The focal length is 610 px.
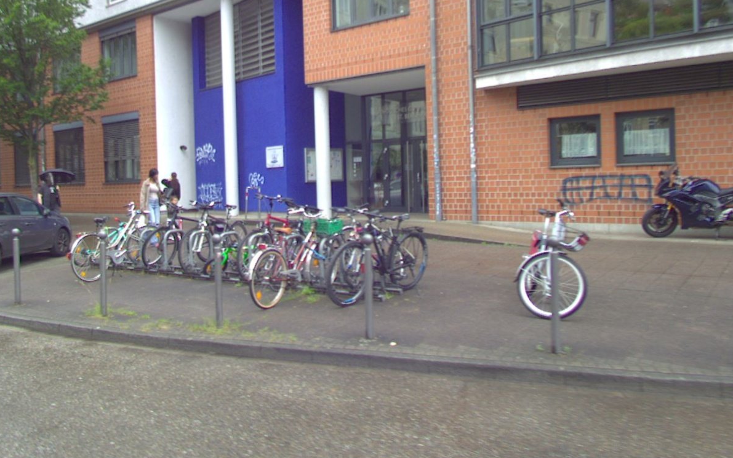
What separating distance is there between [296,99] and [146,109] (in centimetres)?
614

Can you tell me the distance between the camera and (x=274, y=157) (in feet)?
59.2

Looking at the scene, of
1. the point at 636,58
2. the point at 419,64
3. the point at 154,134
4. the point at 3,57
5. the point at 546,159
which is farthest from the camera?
the point at 154,134

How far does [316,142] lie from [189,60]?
7899 millimetres

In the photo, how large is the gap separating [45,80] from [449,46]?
13988 millimetres

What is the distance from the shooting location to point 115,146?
21983 millimetres

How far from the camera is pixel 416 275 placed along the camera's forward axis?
26.0ft

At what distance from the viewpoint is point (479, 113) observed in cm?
1416

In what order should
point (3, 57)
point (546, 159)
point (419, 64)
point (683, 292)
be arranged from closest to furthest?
1. point (683, 292)
2. point (546, 159)
3. point (419, 64)
4. point (3, 57)

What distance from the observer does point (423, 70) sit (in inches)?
614

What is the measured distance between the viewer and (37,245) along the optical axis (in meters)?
11.8

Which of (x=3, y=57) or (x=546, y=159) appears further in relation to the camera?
(x=3, y=57)

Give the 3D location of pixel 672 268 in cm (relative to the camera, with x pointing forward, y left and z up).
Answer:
(859, -384, -47)

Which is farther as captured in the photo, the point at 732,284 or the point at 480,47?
the point at 480,47

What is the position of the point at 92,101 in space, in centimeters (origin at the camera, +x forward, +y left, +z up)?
(2223, 1058, 476)

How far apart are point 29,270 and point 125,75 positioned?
44.1ft

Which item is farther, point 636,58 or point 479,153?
point 479,153

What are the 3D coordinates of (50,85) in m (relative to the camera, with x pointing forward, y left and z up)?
(17.42, 9.65, 4.25)

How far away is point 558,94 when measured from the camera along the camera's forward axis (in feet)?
43.6

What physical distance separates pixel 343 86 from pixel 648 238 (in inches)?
362

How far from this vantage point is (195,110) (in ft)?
68.6

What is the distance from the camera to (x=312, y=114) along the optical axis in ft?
60.4

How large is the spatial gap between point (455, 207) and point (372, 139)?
522 centimetres
